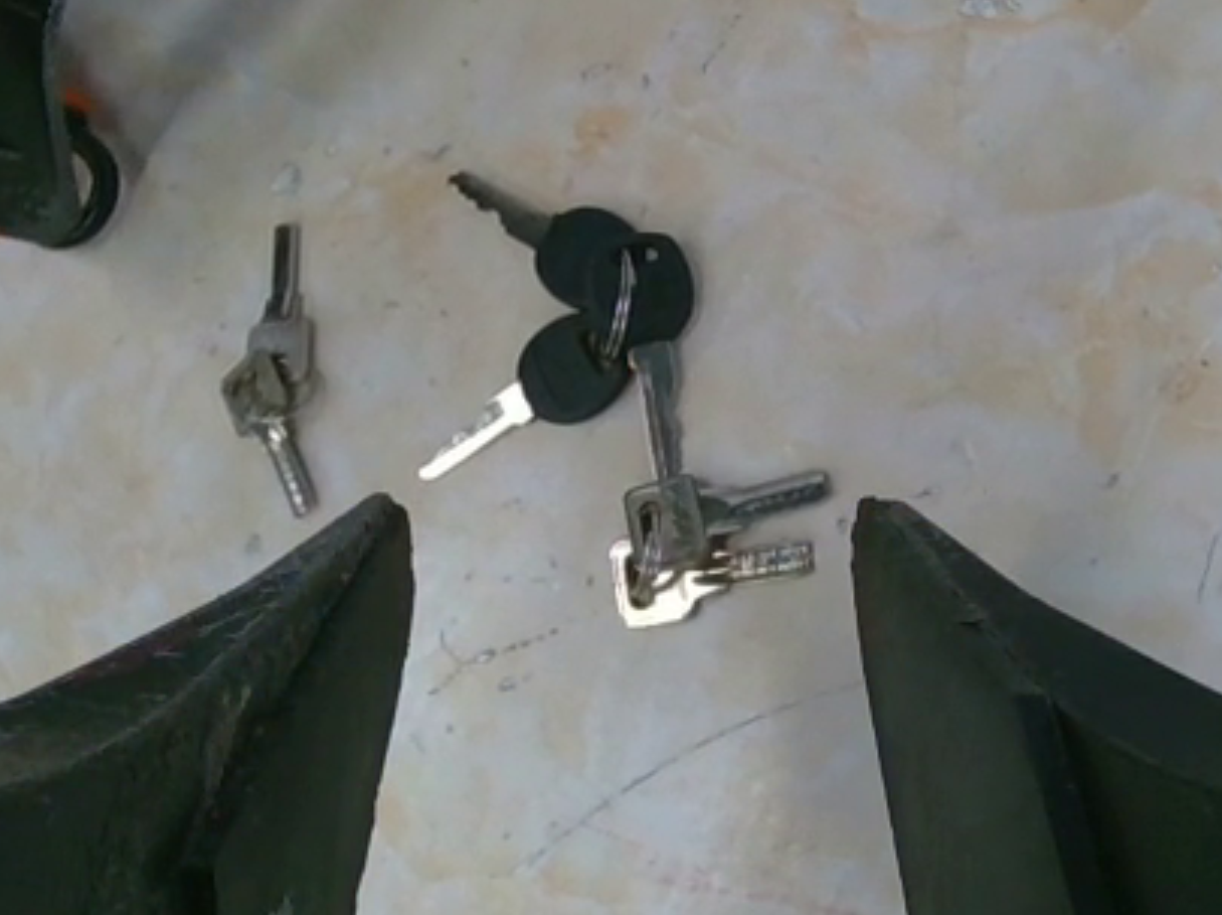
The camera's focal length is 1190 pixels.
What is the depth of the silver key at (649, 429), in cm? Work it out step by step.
True span: about 4.6 cm
Edges: (635, 349), (674, 569)
Apparent span = sqrt((674 - 635)^2 + (569 - 349)^2) = 223 px
Distance from the camera = focal length * true span / apparent span = 1190 * 4.6 / 223 = 24.5 cm
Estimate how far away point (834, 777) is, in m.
0.221
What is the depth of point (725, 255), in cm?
25.1
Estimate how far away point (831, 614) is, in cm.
22.8
